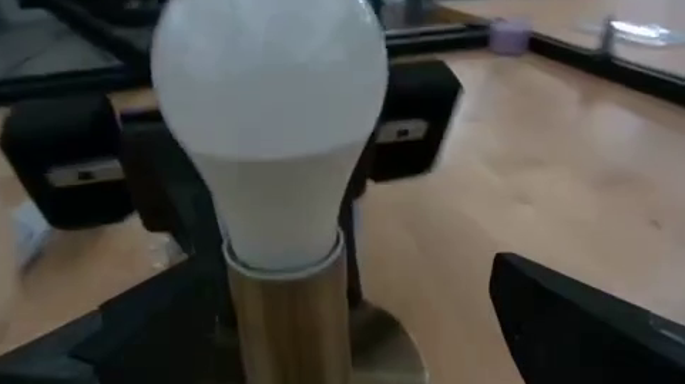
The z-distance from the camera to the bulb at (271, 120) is 98 mm.
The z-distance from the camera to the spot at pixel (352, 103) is 103 mm.
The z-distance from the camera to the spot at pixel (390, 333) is 191 mm.
